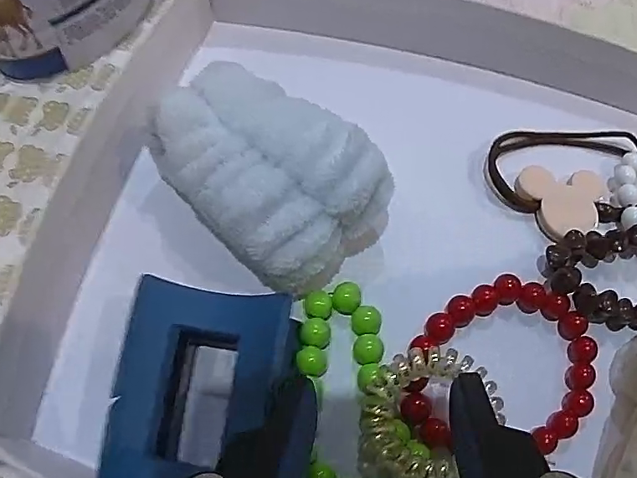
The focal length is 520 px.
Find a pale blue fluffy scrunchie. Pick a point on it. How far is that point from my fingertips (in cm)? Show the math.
Where the fingertips would meet: at (384, 390), depth ≈ 13.1 cm
Pale blue fluffy scrunchie: at (284, 180), depth ≈ 14.6 cm
Ahead = object depth - fingertip depth = 14.6 - 13.1 = 1.5 cm
Right of the fingertips ≈ -2.9 cm
Down from the fingertips ≈ -5.7 cm
Total distance = √(ahead² + right² + down²) = √(1.5² + (-2.9)² + (-5.7)²) = 6.6 cm
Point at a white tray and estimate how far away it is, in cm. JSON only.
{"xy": [344, 43], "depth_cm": 22.1}
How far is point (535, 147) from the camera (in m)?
0.21
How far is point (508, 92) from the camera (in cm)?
21.9
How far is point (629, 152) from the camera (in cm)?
20.3
